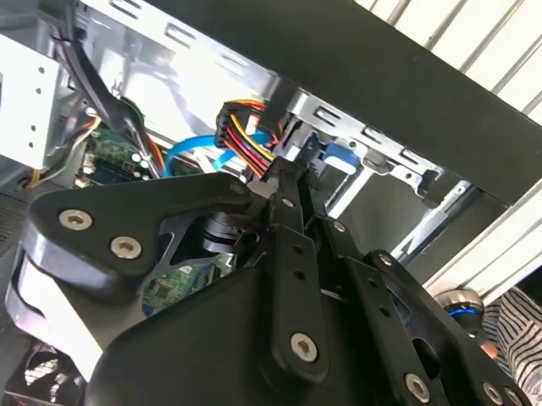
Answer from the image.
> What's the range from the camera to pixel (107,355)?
5.6 cm
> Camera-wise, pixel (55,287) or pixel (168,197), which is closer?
pixel (55,287)
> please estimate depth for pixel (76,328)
6.4 cm
